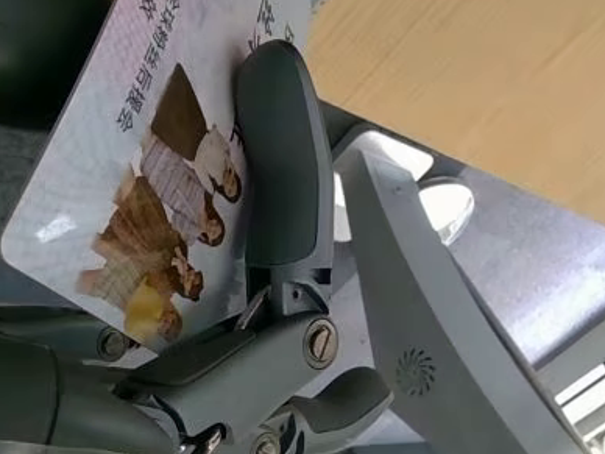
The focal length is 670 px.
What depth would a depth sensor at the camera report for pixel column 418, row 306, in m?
1.34 m
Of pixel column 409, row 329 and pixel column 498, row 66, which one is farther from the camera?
pixel column 409, row 329
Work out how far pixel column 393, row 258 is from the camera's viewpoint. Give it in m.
1.41 m
